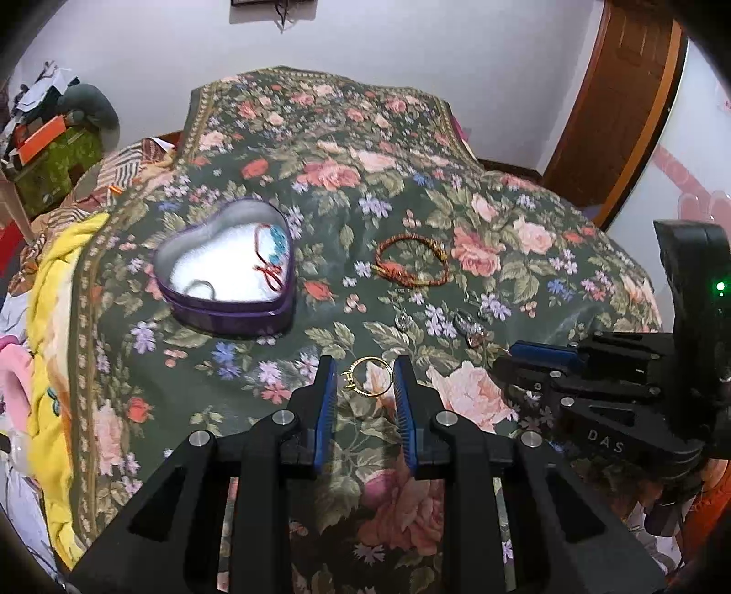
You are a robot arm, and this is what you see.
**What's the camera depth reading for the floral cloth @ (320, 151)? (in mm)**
281 mm

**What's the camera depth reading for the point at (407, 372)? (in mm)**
106 mm

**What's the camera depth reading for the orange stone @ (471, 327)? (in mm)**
199 mm

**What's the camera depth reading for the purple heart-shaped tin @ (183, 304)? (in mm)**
140 mm

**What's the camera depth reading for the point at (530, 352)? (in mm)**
165 mm

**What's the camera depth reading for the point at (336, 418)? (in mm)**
140 mm

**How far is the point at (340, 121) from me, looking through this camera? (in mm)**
550 mm

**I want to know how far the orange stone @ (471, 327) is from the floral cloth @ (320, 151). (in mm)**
239 mm

